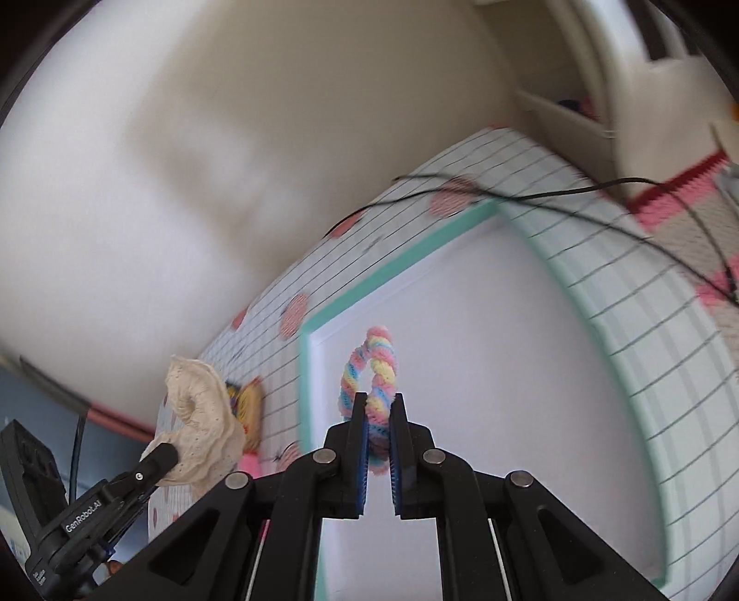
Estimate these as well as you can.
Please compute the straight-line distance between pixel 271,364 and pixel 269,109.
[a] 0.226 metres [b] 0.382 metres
b
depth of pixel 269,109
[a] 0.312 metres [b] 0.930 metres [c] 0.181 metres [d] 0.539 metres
a
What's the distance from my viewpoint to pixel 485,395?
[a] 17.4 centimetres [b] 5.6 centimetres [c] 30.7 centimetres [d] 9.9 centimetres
a
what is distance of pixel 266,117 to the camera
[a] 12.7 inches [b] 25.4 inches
a
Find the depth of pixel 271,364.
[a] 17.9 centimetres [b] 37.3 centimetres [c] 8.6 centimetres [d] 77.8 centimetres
b
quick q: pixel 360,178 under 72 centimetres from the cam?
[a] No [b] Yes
b
